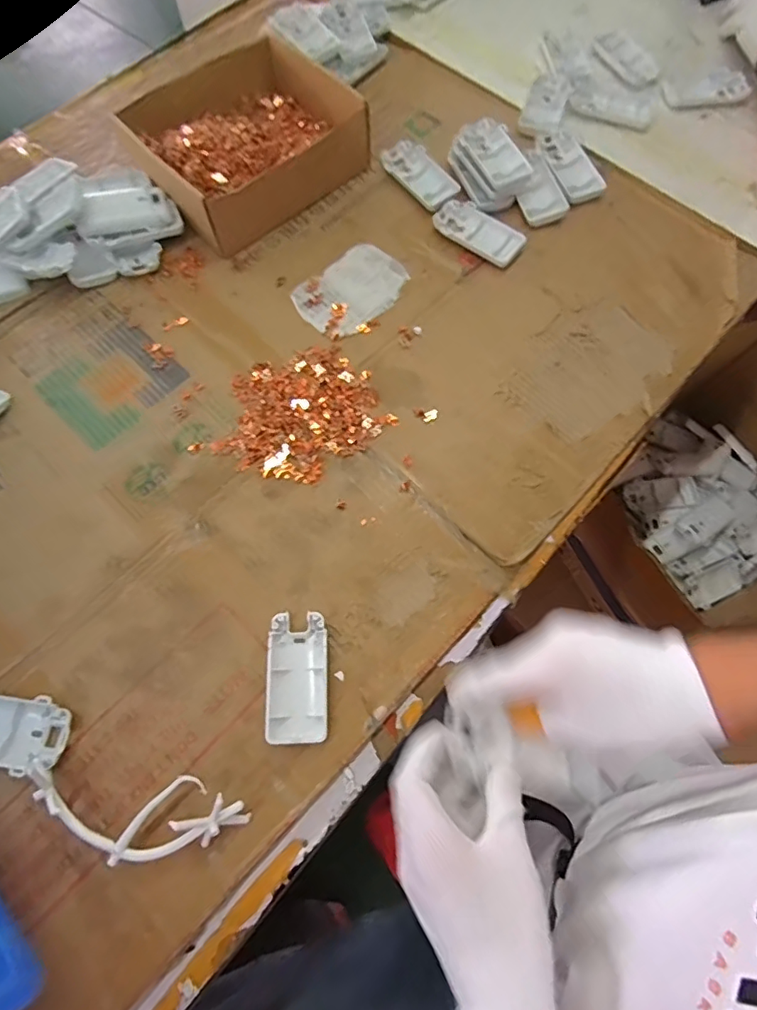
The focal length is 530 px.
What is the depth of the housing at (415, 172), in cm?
59.8
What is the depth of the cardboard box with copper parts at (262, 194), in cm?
58.3
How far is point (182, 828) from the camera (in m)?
0.357
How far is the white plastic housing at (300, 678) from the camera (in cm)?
41.7
